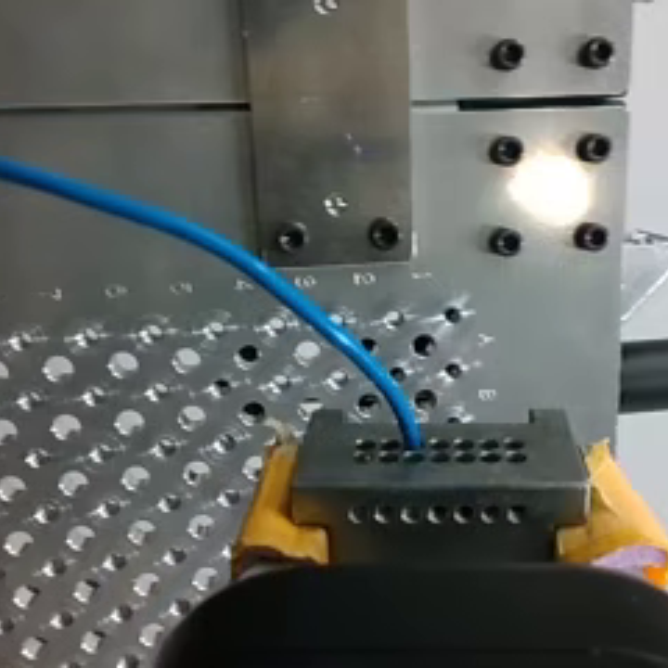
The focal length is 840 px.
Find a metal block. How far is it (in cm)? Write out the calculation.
Location: (466, 499)
Opposite edges: (293, 488), (585, 488)
Span in the image = 585 - 293 = 292 px
Actual span ≈ 4.1 cm
Distance from the camera = focal length × actual span / span in the image = 840 × 4.1 / 292 = 11.8 cm
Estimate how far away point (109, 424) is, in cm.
28.1
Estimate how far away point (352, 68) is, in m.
0.261
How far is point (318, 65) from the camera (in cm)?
25.9
